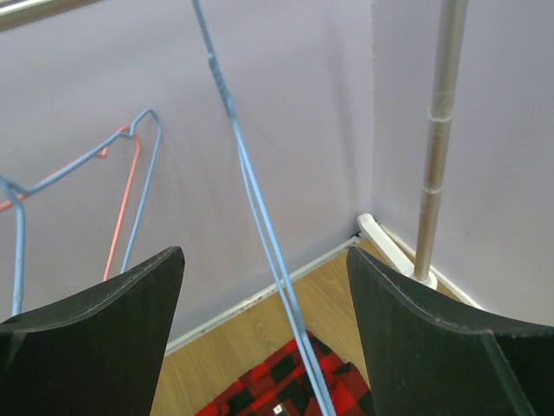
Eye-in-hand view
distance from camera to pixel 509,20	328 millimeters.
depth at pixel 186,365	583 millimeters.
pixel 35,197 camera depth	384 millimeters.
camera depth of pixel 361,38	475 millimeters.
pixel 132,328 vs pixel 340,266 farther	Pixel 340,266.
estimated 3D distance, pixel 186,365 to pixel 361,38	590 millimeters.
